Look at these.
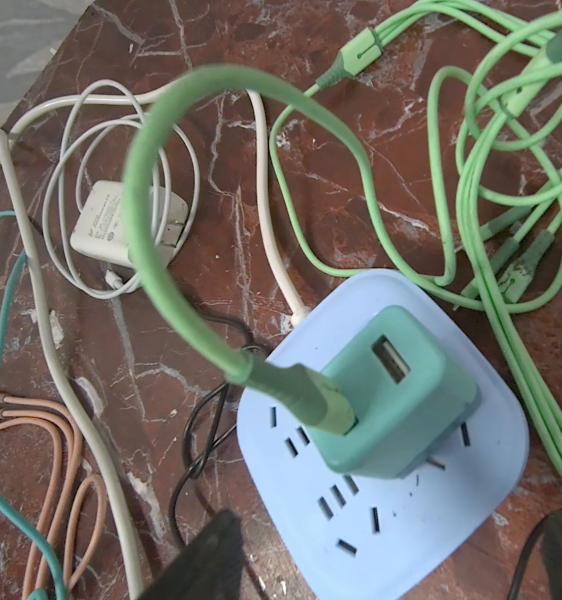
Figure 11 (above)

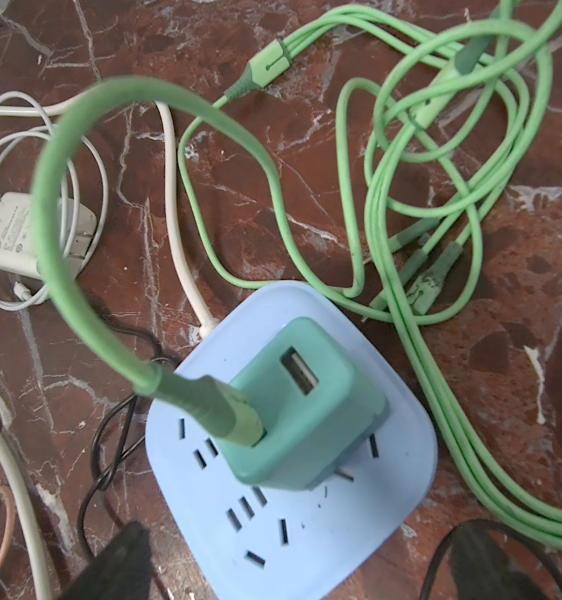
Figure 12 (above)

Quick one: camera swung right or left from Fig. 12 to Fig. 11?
Left
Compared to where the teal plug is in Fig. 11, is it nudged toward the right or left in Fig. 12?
Left
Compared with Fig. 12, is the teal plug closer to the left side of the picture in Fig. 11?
No
